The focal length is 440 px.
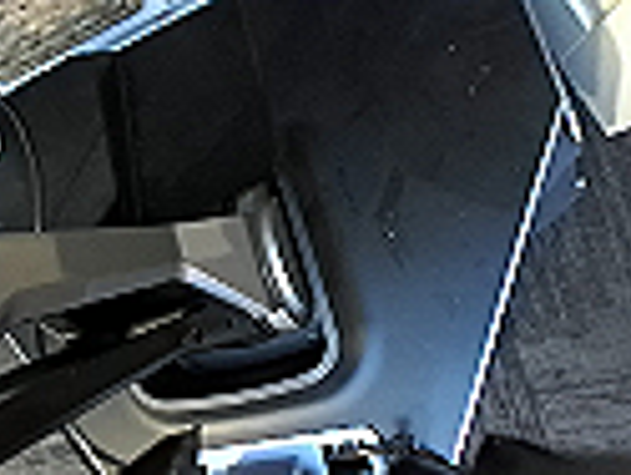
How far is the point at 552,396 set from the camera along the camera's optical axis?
648 millimetres

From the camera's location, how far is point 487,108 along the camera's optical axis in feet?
1.24

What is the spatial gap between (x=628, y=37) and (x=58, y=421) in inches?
21.17

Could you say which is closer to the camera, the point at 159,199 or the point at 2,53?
the point at 159,199

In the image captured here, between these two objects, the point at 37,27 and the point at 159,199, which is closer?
the point at 159,199

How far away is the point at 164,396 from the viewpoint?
0.41m

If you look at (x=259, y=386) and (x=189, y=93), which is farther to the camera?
(x=189, y=93)

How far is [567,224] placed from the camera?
630 millimetres

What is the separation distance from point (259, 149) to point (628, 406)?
0.60 m

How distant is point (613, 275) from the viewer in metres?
0.62

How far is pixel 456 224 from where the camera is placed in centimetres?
37.8

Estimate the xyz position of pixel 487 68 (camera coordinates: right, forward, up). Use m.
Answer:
(0.140, 0.381, 0.139)

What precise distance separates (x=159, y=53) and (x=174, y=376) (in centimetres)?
37.5

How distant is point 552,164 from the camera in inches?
14.64

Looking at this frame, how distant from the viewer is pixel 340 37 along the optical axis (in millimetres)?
414

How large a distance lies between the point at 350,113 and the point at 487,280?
18.4cm

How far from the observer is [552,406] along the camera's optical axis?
0.65 meters

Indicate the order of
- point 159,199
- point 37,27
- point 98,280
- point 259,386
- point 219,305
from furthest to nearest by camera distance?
point 37,27 > point 159,199 > point 259,386 > point 219,305 > point 98,280

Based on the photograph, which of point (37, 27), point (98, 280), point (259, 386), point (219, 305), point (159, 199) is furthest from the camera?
point (37, 27)

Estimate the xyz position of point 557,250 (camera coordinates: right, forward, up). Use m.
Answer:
(0.325, 0.634, -0.017)

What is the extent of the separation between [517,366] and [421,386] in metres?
0.35

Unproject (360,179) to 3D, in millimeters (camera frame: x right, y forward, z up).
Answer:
(39, 399, 52)

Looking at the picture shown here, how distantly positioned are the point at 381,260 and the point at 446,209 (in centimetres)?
6.8
